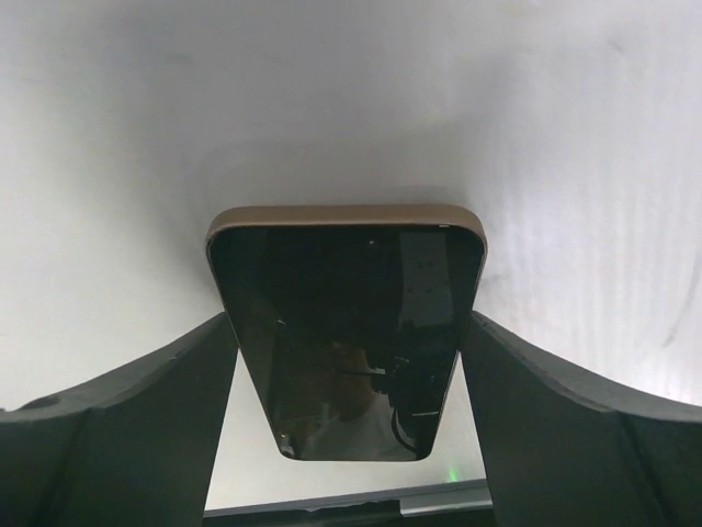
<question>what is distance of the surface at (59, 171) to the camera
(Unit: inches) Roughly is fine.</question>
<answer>roughly 5 in</answer>
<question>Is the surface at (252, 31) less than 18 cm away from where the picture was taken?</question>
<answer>yes</answer>
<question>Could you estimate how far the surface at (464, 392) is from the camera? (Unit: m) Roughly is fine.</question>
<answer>roughly 0.19 m</answer>
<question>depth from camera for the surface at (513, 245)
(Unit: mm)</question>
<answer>roughly 130 mm</answer>
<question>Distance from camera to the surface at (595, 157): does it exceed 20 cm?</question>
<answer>no</answer>
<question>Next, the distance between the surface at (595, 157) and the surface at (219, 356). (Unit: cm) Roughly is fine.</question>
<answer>roughly 12 cm</answer>
